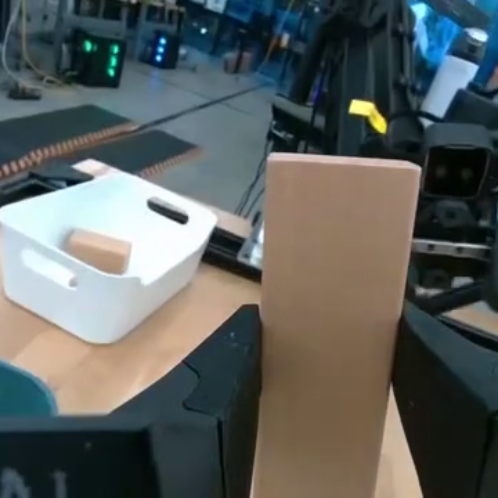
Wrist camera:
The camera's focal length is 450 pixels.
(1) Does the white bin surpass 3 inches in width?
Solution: yes
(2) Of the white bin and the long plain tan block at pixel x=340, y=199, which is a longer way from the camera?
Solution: The more distant is the white bin.
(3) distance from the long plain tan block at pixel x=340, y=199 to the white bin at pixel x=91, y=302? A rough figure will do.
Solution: Somewhere around 13 inches.
